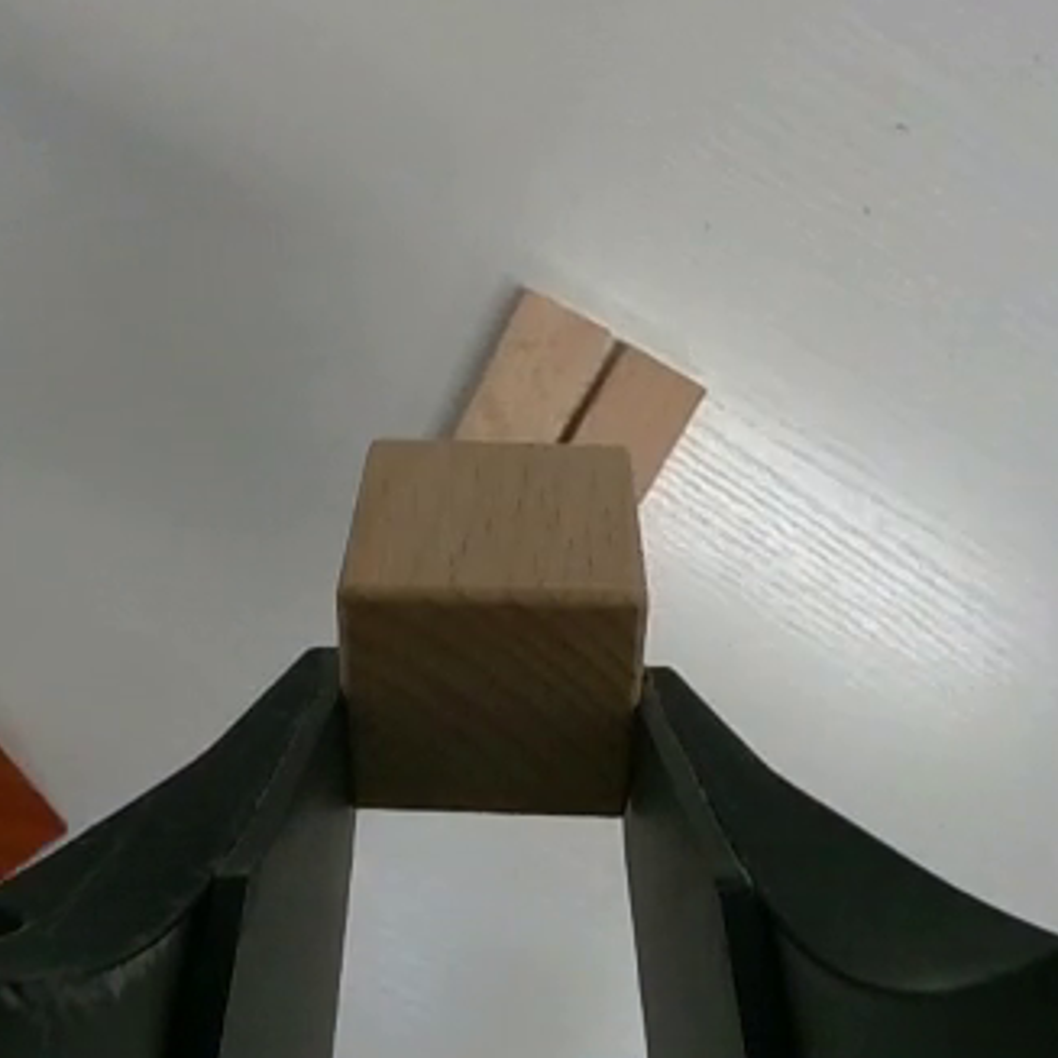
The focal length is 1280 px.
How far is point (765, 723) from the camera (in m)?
0.355
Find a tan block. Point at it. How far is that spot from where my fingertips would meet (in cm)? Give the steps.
Where the fingertips would meet: at (482, 680), depth: about 14.9 cm
Tan block: at (493, 590), depth: about 12.0 cm
Ahead = object depth - fingertip depth = 12.0 - 14.9 = -2.9 cm
Right of the fingertips: about 0.2 cm
Down from the fingertips: about -1.3 cm
Total distance = sqrt(ahead^2 + right^2 + down^2) = sqrt((-2.9)^2 + 0.2^2 + (-1.3)^2) = 3.2 cm
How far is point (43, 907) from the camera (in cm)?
7.4
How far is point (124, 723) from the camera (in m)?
0.351
